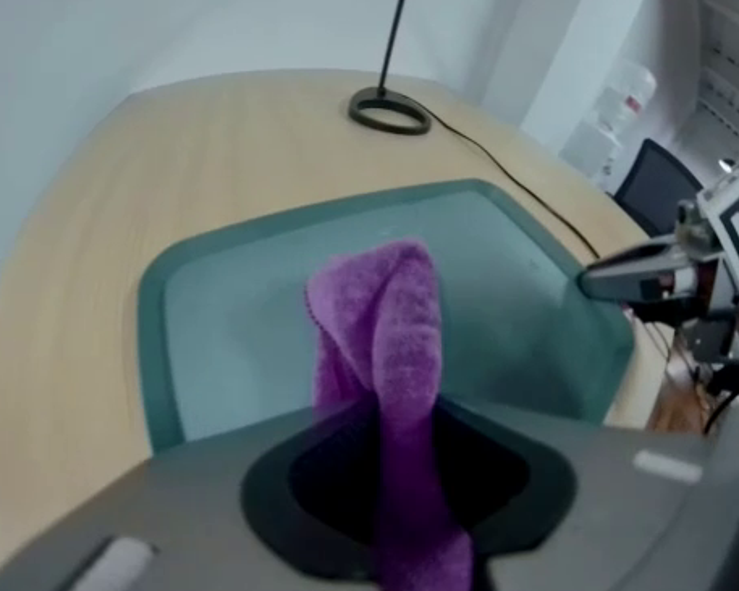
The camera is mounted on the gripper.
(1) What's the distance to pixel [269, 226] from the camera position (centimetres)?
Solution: around 16.6 centimetres
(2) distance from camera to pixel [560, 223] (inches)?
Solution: around 10.2 inches
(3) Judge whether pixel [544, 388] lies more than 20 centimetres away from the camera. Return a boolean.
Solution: false
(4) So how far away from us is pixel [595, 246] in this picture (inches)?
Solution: around 9.8 inches
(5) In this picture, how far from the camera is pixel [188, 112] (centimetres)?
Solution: around 28.1 centimetres
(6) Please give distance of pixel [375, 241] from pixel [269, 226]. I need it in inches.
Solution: around 3.2 inches
